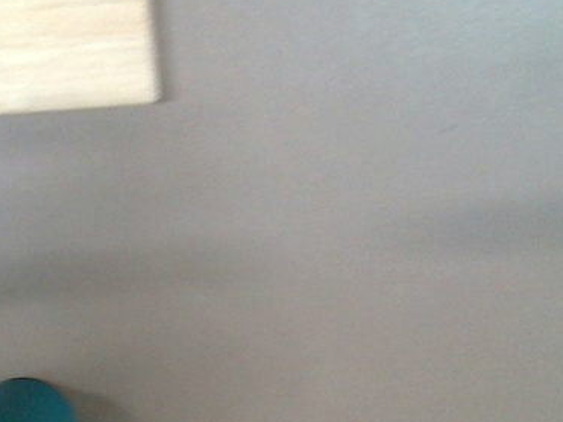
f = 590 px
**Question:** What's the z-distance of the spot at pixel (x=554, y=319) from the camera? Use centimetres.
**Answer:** It's roughly 43 cm from the lens.

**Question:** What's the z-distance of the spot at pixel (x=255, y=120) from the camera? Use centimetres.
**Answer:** It's roughly 38 cm from the lens.

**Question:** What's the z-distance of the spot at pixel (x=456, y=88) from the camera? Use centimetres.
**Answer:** It's roughly 39 cm from the lens.

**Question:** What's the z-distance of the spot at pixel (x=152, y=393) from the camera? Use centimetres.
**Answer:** It's roughly 44 cm from the lens.

